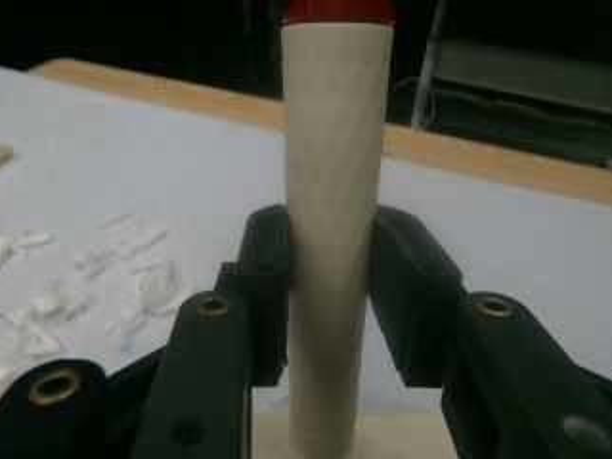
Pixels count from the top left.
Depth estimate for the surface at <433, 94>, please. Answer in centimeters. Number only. 163.8
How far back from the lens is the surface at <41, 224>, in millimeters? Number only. 335
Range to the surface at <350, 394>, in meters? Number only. 0.124
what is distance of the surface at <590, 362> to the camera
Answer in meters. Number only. 0.253
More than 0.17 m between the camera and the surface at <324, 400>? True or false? false
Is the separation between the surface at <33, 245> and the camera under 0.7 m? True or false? true
